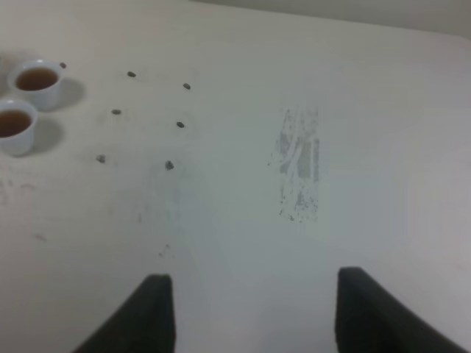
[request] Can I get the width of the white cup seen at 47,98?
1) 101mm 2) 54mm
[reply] 2)
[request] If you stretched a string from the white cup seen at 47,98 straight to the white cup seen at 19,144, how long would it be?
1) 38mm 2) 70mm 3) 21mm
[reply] 2)
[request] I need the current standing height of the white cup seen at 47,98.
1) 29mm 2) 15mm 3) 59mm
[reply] 1)
